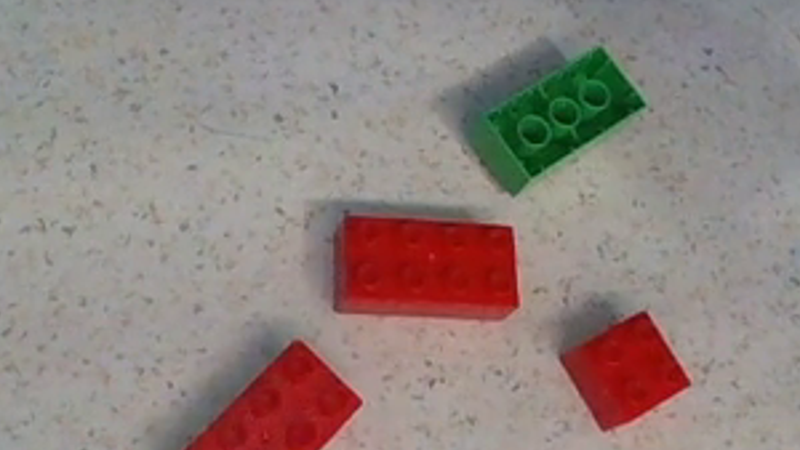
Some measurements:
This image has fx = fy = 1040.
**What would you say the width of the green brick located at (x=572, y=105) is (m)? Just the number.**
0.031

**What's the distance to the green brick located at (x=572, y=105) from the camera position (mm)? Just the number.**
404

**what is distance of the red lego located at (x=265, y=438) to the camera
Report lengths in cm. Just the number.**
33.9

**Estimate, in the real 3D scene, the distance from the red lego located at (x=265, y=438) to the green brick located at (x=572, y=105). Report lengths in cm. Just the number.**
17.6

